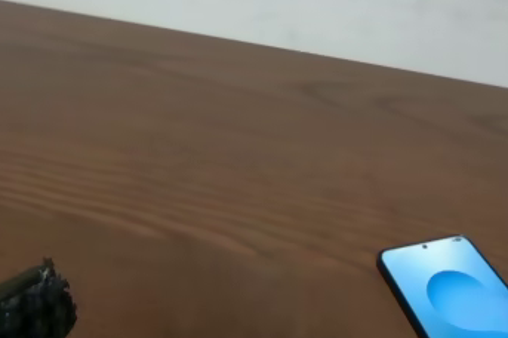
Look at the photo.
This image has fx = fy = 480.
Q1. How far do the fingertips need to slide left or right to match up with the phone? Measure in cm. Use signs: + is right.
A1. 10.0

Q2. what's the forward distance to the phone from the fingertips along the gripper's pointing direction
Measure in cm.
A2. 14.8

